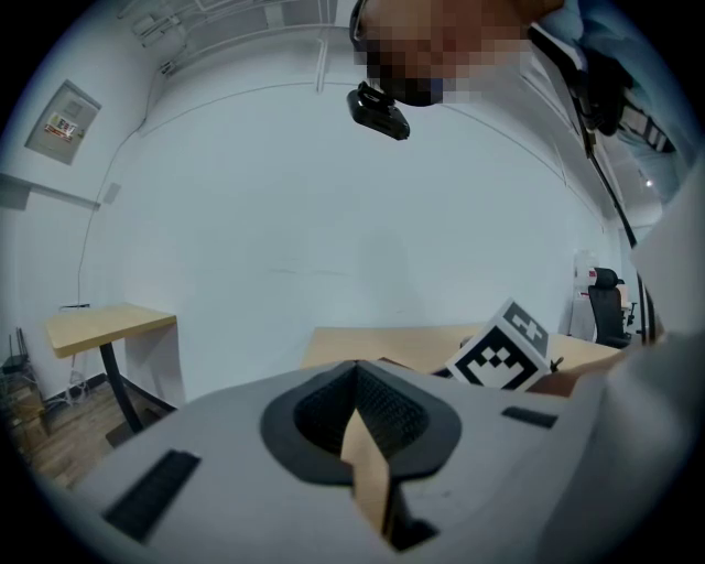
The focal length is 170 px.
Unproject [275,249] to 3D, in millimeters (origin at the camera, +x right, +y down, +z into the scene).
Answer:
(-308, -131, 621)

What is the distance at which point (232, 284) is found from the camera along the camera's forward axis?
61.2 centimetres

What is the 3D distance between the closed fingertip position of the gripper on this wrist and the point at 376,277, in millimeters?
592

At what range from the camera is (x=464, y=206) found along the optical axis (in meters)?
0.698

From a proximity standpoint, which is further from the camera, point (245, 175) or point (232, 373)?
point (232, 373)

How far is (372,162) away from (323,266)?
0.496 m

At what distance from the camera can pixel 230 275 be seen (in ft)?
1.992

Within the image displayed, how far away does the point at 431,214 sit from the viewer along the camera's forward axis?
2.246 ft

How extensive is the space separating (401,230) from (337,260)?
30.1 cm

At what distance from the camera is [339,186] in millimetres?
620

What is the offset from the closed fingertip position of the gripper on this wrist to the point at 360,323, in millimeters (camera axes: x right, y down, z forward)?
(25, 125, 596)

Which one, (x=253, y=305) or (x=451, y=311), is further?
(x=451, y=311)

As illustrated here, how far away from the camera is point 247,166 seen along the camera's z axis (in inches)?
21.76

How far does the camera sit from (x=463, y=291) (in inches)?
29.96

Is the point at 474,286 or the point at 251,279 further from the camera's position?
the point at 474,286

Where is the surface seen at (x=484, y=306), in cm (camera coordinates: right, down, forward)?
(74.0, 13.9, 79.4)

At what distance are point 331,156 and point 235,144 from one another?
45.4cm

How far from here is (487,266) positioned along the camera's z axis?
2.496 ft

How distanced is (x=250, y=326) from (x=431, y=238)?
89.0 cm

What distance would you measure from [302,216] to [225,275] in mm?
414

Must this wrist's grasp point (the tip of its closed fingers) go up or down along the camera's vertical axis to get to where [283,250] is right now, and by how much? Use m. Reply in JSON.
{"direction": "up", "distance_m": 0.180}

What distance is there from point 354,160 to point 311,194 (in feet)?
0.780

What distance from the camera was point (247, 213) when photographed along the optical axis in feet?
1.918

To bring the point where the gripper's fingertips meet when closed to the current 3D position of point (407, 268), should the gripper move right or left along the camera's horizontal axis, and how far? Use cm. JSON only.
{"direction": "right", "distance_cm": 22.7}

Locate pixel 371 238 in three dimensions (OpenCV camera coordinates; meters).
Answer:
(0.076, -0.180, 0.666)
